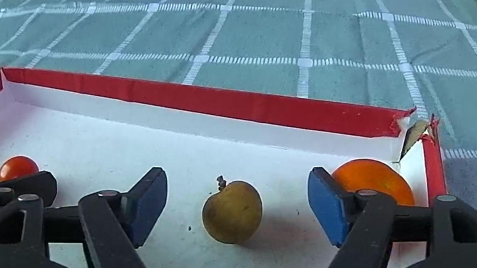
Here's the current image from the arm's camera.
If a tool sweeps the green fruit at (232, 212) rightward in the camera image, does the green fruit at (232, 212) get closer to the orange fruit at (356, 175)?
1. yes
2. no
1
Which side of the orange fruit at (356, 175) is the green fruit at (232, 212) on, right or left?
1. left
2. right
1
